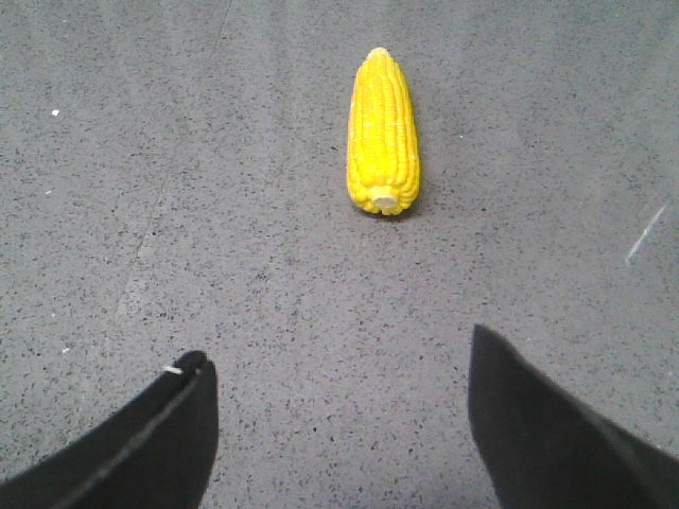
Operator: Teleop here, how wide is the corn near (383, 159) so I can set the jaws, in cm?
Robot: 4.8 cm
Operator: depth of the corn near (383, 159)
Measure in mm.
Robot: 350 mm
